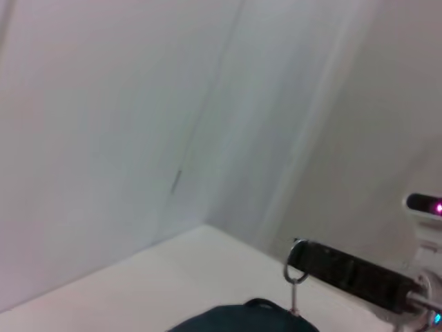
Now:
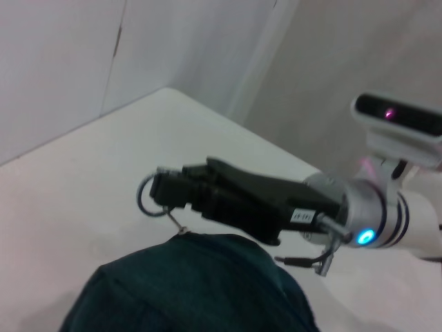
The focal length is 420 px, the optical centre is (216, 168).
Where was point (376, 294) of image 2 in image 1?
out of view
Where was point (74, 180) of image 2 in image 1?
[141, 297]
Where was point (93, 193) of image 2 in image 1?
[158, 309]
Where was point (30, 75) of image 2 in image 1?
[121, 203]
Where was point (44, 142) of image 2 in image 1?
[115, 265]
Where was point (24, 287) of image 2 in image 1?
out of view
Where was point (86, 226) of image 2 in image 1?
out of view
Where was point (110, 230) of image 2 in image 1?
out of view
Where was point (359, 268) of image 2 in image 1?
out of view
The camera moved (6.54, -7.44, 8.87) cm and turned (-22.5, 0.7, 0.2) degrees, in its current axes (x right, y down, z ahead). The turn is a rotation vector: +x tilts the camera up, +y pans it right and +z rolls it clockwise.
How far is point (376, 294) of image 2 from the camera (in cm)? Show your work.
In image 1: out of view, so can't triangulate
Estimated depth ≈ 57.2 cm
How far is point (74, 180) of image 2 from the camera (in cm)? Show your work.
In image 1: (141, 297)
Lens distortion: small
Corrected for the turn = (141, 297) rotated by (22.5, -0.7, -0.2) degrees = (139, 128)
Shift in x = 139 - 74 = 65 px
Pixels from centre = 139 - 216 = -77 px
Depth = (focal length × move right - pixels from centre × move ahead) / shift = (420 × 6.54 - (-77) × 8.87) / 65 = (2746.8 - (-682.99)) / 65 = 3429.79 / 65 = 52.8 cm
